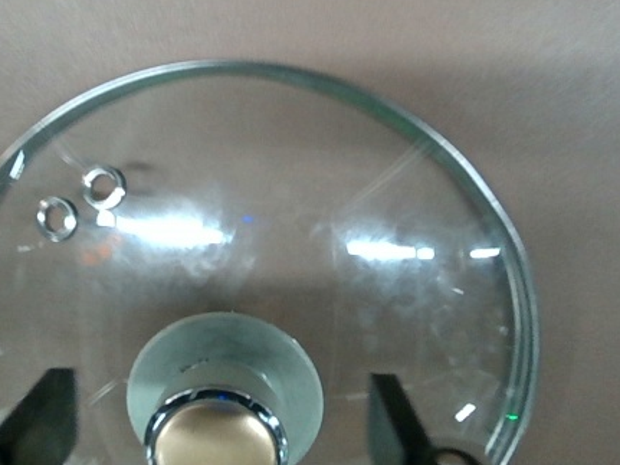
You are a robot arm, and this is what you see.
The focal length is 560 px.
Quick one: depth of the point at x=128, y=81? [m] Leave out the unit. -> 0.199
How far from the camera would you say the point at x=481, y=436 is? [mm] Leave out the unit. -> 251
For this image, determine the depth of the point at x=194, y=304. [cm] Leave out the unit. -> 22.6
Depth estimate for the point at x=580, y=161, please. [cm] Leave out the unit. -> 22.0
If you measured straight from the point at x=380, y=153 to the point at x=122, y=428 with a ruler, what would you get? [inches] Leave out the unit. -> 6.3
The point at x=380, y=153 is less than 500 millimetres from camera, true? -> Yep.
